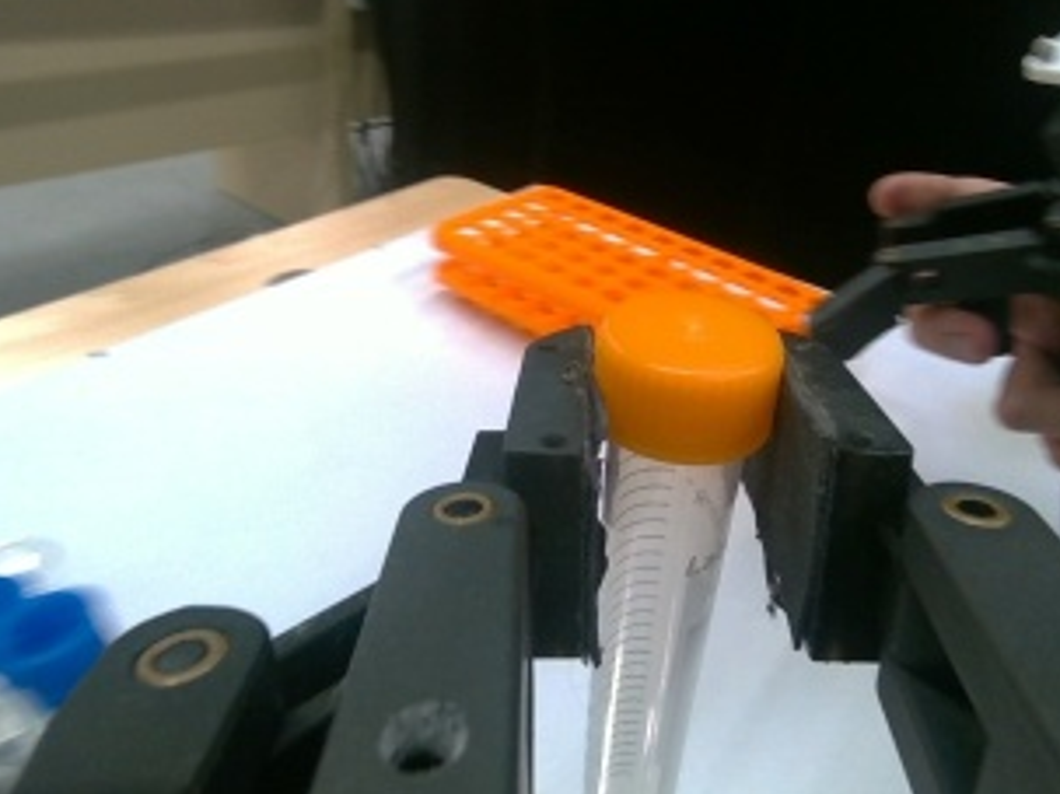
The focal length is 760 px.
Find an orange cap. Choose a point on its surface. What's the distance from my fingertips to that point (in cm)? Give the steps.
Where the fingertips would meet: at (663, 424), depth: about 11.2 cm
Orange cap: at (690, 355), depth: about 9.5 cm
Forward = object depth - fingertip depth = 9.5 - 11.2 = -1.7 cm
Right of the fingertips: about 0.2 cm
Down from the fingertips: about -1.0 cm
Straight-line distance = sqrt(forward^2 + right^2 + down^2) = sqrt((-1.7)^2 + 0.2^2 + (-1.0)^2) = 2.0 cm
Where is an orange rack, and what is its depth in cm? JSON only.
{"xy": [550, 253], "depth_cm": 46.3}
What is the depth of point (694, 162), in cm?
123.0
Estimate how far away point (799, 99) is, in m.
1.075
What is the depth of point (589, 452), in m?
0.081
